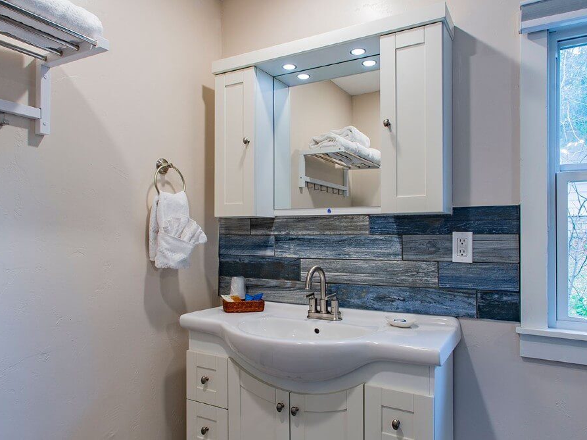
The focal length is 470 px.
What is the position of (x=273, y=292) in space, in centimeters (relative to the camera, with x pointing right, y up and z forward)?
(-8, -30, 198)

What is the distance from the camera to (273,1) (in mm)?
1996

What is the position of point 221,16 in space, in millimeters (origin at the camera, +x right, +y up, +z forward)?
(-324, 924, 2160)

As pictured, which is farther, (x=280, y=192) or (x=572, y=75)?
(x=280, y=192)

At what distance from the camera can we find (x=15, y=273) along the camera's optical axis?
139cm

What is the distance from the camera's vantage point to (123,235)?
1696 mm

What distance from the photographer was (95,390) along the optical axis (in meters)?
1.62

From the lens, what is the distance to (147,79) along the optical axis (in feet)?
5.82

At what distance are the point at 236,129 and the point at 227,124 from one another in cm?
5

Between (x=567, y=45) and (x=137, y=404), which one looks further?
(x=137, y=404)

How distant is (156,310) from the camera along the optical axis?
5.99ft

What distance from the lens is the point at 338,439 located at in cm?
137

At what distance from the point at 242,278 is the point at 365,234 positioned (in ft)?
1.91

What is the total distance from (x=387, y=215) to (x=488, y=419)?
753 millimetres

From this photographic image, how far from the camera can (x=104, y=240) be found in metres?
1.63

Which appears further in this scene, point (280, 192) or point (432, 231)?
point (280, 192)

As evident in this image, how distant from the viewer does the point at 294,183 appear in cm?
189

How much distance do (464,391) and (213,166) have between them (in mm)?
1322

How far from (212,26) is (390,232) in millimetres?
1214

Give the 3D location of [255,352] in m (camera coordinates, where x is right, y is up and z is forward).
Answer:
(-0.11, -0.38, 1.38)

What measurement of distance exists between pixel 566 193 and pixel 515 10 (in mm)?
607
